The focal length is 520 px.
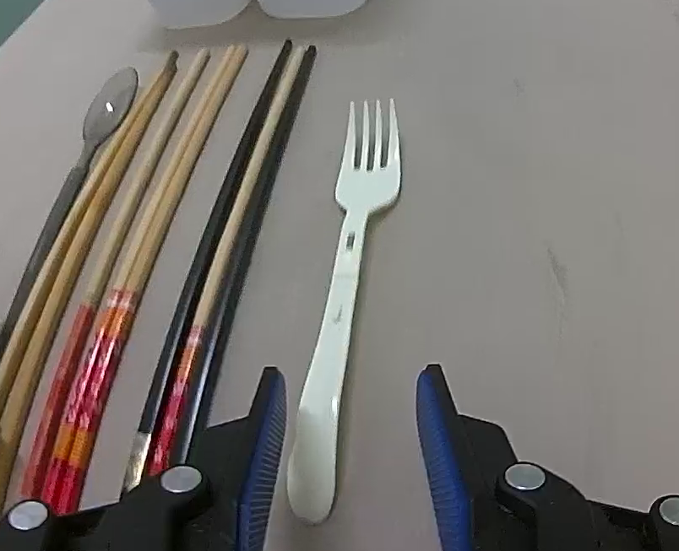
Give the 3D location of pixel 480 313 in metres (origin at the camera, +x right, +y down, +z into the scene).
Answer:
(0.042, 0.012, 0.150)

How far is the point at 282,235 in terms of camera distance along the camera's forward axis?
183 millimetres

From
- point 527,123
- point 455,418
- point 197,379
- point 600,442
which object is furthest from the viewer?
point 527,123

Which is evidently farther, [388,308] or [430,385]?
[388,308]

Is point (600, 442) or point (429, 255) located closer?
point (600, 442)

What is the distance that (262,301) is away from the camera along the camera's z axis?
0.171m

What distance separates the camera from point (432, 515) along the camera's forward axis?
124 mm

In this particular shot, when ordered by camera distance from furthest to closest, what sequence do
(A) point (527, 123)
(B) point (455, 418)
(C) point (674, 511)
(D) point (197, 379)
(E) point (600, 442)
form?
1. (A) point (527, 123)
2. (D) point (197, 379)
3. (E) point (600, 442)
4. (B) point (455, 418)
5. (C) point (674, 511)

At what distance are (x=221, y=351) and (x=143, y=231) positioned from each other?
6.6cm

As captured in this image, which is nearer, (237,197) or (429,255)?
(429,255)

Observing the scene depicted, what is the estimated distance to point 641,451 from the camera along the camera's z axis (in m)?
0.117

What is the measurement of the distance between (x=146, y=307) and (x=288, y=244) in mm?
58

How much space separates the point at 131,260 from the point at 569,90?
0.188 m

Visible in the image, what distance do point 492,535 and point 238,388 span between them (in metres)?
0.103

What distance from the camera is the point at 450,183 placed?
17.7 cm

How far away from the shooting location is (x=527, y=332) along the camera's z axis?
0.143 metres

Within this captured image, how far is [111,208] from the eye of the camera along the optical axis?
214 mm

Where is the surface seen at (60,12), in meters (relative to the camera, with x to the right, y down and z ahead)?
(-0.261, -0.239, 0.383)

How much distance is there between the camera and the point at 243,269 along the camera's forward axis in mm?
177

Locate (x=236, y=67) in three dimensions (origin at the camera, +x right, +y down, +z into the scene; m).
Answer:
(-0.053, -0.104, 0.243)

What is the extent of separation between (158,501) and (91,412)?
10.4cm

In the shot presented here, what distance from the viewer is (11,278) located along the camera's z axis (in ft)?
0.689
